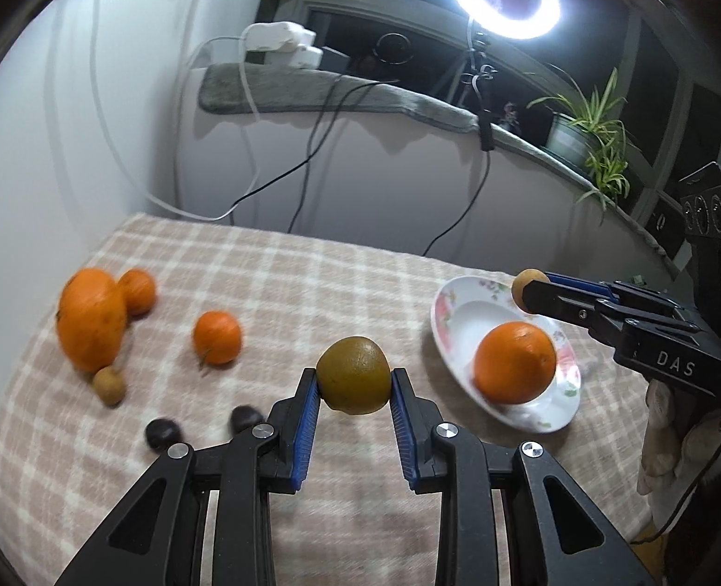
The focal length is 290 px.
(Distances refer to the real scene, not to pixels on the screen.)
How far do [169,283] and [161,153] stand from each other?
0.275 meters

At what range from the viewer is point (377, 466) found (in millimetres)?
157

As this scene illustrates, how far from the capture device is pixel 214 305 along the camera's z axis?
0.221m

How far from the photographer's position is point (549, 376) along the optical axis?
161 mm

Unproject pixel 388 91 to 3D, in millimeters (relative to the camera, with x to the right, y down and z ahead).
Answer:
(42, -294, 340)

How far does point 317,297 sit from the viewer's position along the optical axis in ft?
0.848

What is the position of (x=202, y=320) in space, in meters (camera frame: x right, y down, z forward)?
(-0.107, 0.018, 0.172)

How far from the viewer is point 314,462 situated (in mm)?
150

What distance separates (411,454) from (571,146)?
0.686 m

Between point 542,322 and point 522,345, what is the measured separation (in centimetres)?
14.7

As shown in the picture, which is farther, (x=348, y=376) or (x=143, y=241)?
(x=143, y=241)

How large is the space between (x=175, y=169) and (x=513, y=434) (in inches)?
23.53

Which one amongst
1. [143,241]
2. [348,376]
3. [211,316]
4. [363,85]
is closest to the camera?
[348,376]

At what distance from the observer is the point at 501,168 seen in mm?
427

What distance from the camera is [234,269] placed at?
0.259m

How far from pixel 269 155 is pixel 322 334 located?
328mm

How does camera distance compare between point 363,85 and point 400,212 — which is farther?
point 400,212

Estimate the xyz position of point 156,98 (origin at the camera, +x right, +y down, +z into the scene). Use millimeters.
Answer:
(-287, -282, 257)

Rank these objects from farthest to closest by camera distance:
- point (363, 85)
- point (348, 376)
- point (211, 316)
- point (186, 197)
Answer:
point (186, 197) → point (363, 85) → point (211, 316) → point (348, 376)

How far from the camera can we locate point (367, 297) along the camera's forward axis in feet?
0.908

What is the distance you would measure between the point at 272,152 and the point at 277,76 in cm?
12.8

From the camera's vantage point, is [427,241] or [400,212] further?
[427,241]

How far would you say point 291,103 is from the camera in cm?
34.4
